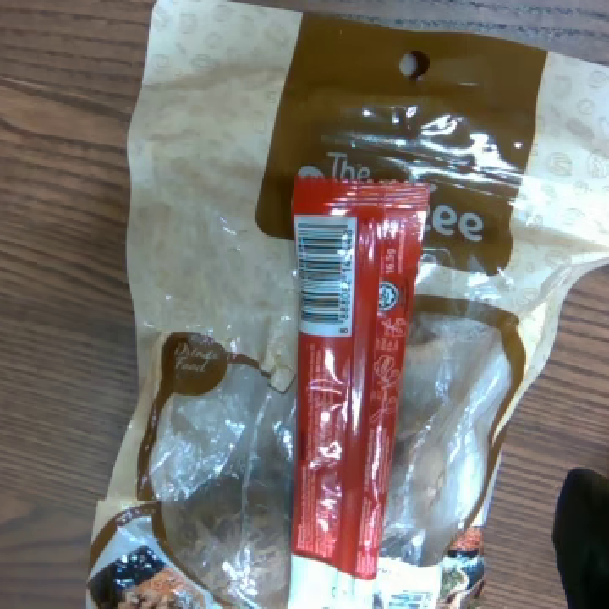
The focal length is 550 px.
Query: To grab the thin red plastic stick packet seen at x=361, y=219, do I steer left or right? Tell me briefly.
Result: Right, as far as I can tell.
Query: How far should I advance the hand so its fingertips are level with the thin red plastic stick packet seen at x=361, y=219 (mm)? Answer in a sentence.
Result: I'd say 64 mm.
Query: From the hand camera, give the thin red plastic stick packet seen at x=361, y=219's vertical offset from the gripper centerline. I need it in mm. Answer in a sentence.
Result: The thin red plastic stick packet seen at x=361, y=219 is 31 mm up.
